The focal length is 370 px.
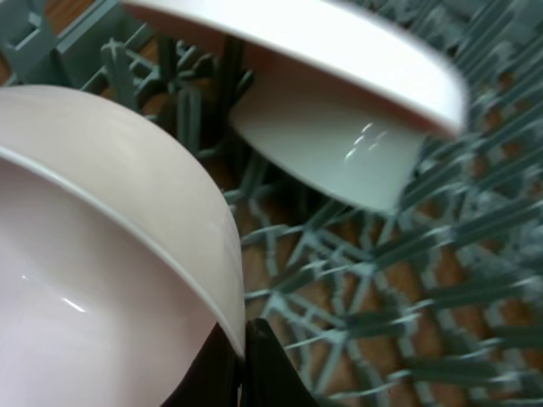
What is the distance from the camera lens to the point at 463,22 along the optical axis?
1.240 ft

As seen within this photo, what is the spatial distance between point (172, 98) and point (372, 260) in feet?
0.605

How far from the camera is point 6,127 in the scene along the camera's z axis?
2.38 inches

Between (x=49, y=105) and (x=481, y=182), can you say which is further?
(x=481, y=182)

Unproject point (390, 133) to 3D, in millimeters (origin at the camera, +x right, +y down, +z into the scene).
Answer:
(57, -34, 183)

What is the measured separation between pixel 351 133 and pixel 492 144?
0.221 meters

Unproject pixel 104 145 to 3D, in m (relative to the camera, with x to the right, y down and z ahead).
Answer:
(-0.035, -0.012, 0.074)

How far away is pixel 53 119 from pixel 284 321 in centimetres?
20.1

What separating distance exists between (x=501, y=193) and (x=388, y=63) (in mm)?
247

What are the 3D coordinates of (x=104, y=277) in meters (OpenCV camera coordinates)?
(-0.062, 0.027, 0.132)

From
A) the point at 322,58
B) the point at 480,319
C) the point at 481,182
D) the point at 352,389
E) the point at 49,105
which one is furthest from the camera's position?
the point at 481,182

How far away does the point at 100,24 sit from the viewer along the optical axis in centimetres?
24.8

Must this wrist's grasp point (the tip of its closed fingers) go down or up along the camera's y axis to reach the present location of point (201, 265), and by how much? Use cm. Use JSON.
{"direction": "up", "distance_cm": 2.1}

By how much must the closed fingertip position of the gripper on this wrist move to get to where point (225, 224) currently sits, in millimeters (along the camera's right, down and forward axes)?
(-4, -28, 2)

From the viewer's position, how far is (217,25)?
0.118 m

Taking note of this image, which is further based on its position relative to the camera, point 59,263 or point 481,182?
point 481,182

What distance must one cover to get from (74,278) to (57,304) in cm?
1.2

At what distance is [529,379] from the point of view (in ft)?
0.863

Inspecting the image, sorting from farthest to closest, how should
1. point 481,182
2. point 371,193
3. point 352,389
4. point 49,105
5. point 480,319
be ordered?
point 481,182 > point 480,319 > point 352,389 > point 371,193 > point 49,105

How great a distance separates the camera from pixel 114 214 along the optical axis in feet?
0.208

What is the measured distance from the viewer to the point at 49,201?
120mm

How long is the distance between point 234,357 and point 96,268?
8.1 cm

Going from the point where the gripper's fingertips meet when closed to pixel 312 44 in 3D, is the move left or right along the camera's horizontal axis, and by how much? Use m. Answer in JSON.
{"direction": "right", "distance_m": 0.022}

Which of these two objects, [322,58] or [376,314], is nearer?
[322,58]

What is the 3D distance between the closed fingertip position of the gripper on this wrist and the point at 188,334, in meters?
0.033

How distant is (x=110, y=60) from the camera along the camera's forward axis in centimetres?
20.5

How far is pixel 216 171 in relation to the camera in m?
0.276
